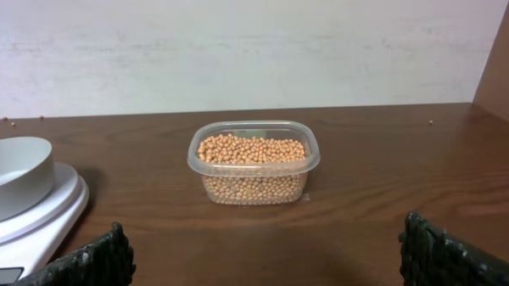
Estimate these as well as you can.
Measure the sideways offset of the bowl seen at [21, 159] from the jaws.
A) left 0.30 m
B) right 0.30 m
A
Measure the sideways offset of the scale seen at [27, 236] from the jaws.
A) right 0.24 m
B) left 0.24 m
B
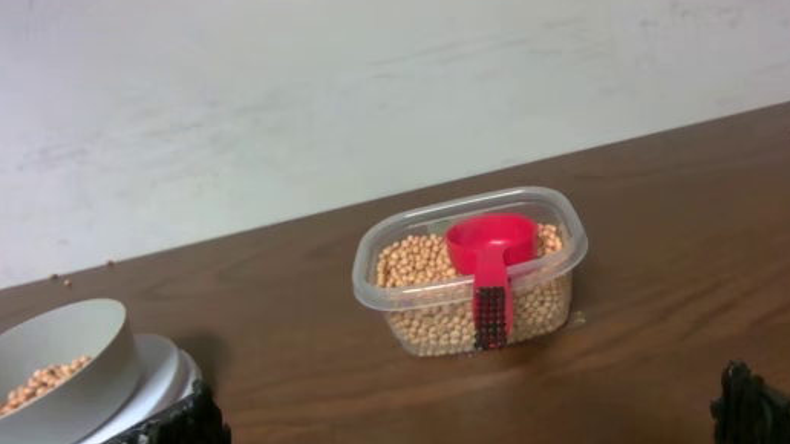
Measure the sideways offset of the bowl seen at [84, 329] from the jaws.
A) left 0.28 m
B) right 0.28 m
A
Measure the sideways offset of the red scoop from the jaws.
A) right 0.02 m
B) left 0.02 m
A
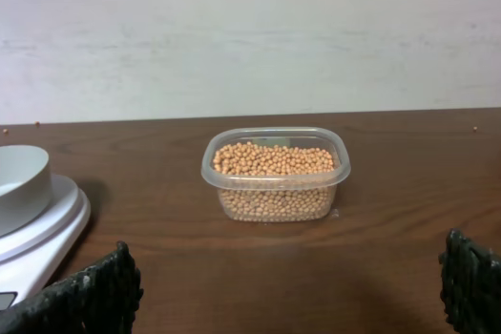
Measure the sideways offset of the scale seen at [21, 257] from the jaws.
A) right 0.24 m
B) left 0.24 m
B
Measure the sideways offset of the bowl seen at [14, 168] from the jaws.
A) right 0.30 m
B) left 0.30 m
B
